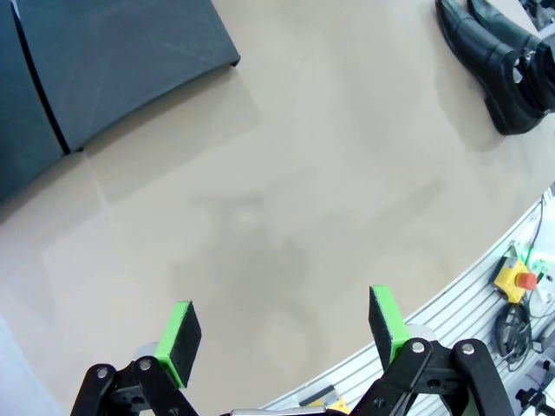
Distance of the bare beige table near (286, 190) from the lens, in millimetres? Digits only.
379
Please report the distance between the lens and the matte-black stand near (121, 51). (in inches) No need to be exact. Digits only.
11
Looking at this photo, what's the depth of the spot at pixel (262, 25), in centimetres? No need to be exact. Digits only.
38
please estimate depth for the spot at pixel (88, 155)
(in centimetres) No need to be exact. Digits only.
34
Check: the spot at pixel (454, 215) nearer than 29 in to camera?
Yes.
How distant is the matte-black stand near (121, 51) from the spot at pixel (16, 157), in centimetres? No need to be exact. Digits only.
17
